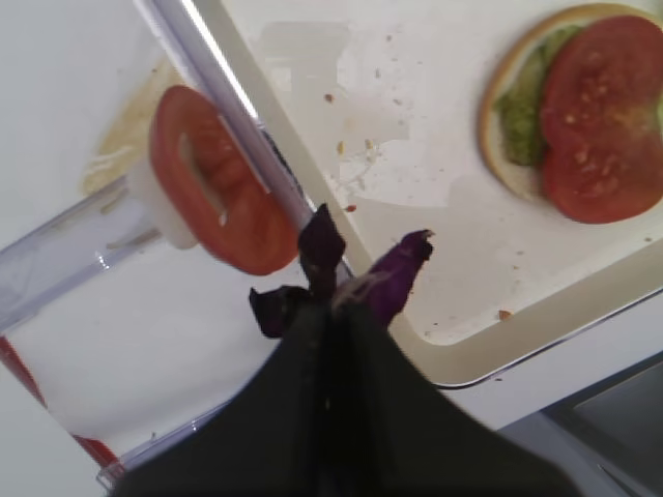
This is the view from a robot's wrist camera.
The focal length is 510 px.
What depth would a depth sensor at the camera report for the spot at 48,45 (cm)? Reply in plain English.
About 22.4 centimetres from the camera.
Give me the depth of the spot at 473,380. [cm] Reply in plain English.
That's 26.3 centimetres.
How far does the spot at 104,113 lie from the point of view of this shot (cm)? Reply in plain English.
Depth: 23.5 centimetres.
Work out how far the spot at 635,210 is from the camera's viewpoint. [cm] Reply in plain English.
About 23.0 centimetres from the camera.
Depth reading at the spot at 501,300 (cm)? Reply in plain English.
Roughly 27.4 centimetres from the viewpoint.
Give me the range from the camera to the spot at 480,455. [cm] Reply in plain English.
About 6.0 centimetres.
How much distance separates the camera from the spot at 604,200 (cm)? Reply in plain English.
Roughly 22.7 centimetres.
